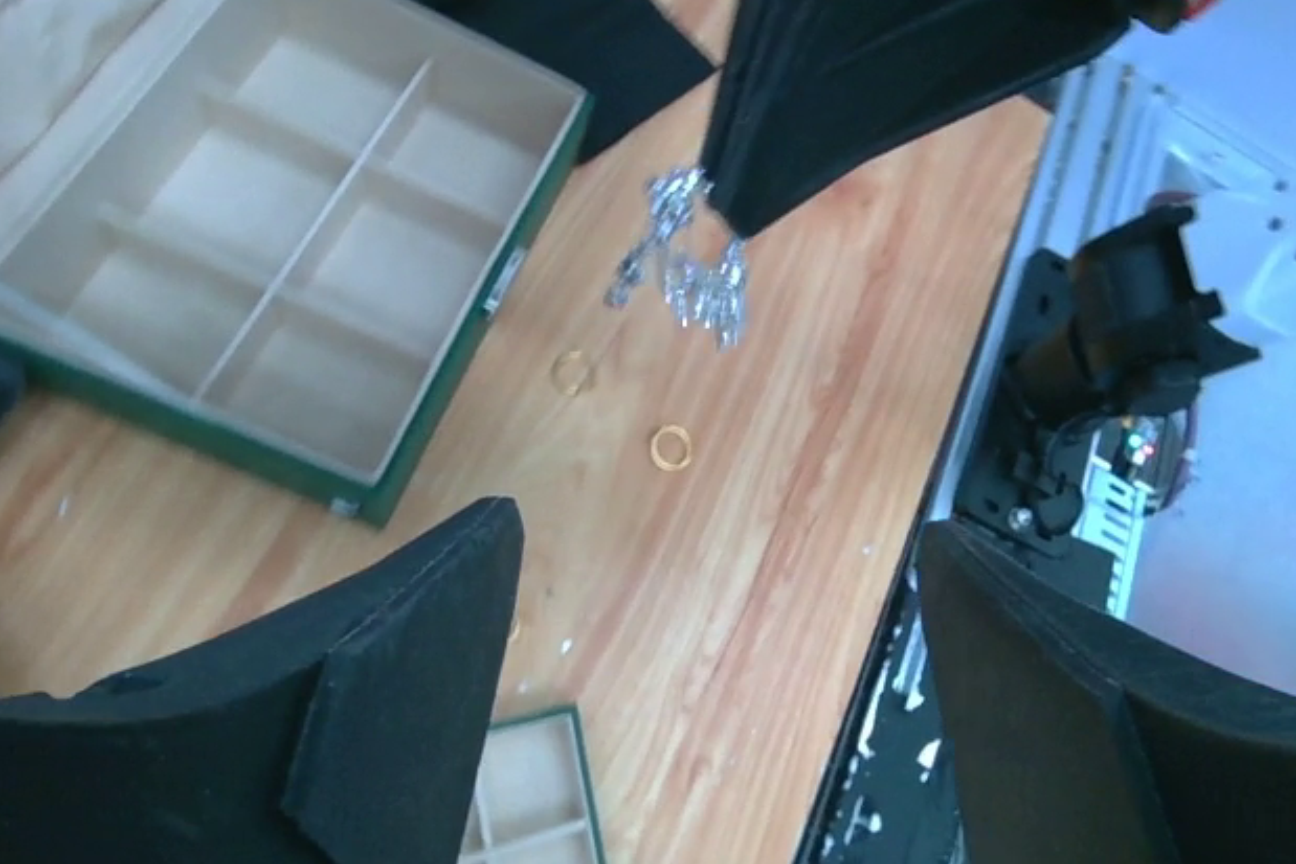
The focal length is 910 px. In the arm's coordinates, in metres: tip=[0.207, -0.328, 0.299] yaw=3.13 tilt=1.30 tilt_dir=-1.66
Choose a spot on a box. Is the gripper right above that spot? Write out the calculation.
Box: pixel (189, 157)
Going straight down, the gripper lands at: (541, 700)
Offset right in the picture ≈ -0.195 m
Offset up in the picture ≈ 0.241 m
Picture right, in the arm's axes = (cos(yaw), sin(yaw)) = (cos(3.13), sin(3.13)) = (-1.000, 0.012)
Picture up, in the arm's axes = (-sin(yaw), cos(yaw)) = (-0.012, -1.000)
Move = offset right × picture right + offset up × picture up = -0.195 × (-1.000, 0.012) + 0.241 × (-0.012, -1.000) = (0.192, -0.243) m
Target = tip + move = (0.207, -0.328) + (0.192, -0.243) = (0.399, -0.571) m
Distance to move = √(0.192² + (-0.243)²) = 0.310 m
Lined up (within 0.02 m)? 0.310 ≥ 0.02, so no
